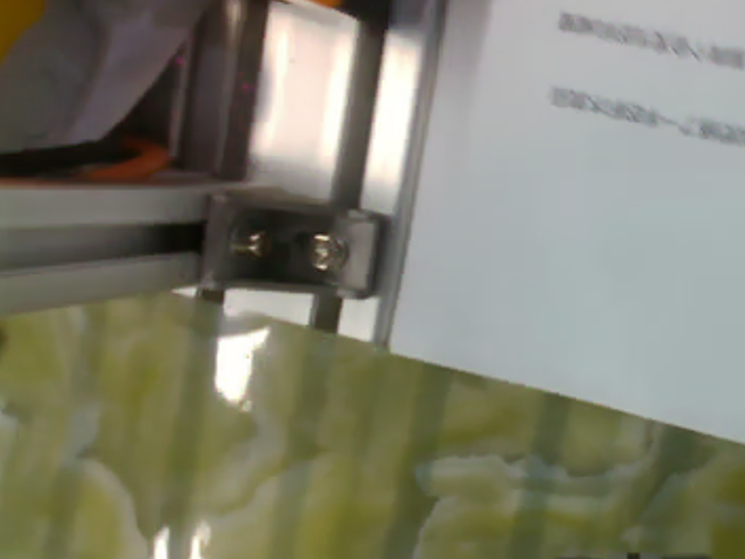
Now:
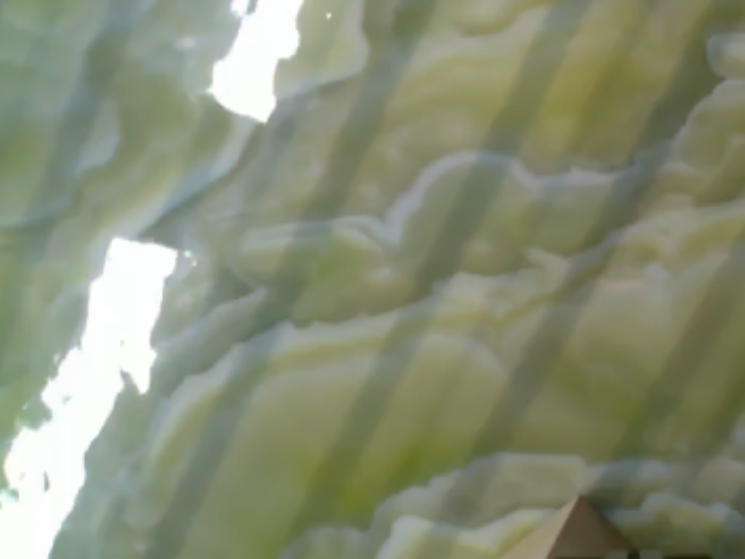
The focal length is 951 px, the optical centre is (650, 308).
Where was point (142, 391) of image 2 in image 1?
out of view
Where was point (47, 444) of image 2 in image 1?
out of view
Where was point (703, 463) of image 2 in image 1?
out of view
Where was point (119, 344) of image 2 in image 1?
out of view
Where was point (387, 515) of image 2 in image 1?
out of view
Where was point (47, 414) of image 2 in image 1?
out of view
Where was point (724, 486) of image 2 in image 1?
out of view
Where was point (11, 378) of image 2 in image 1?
out of view
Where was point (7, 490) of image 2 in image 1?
out of view
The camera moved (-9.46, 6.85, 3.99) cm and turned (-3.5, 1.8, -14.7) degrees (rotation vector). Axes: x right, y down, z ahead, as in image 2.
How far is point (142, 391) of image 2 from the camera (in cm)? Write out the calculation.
Match in image 1: out of view, so can't triangulate
Depth by eye ~ 31.0 cm
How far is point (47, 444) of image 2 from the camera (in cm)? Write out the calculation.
Match in image 1: out of view, so can't triangulate
Depth by eye ~ 31.8 cm
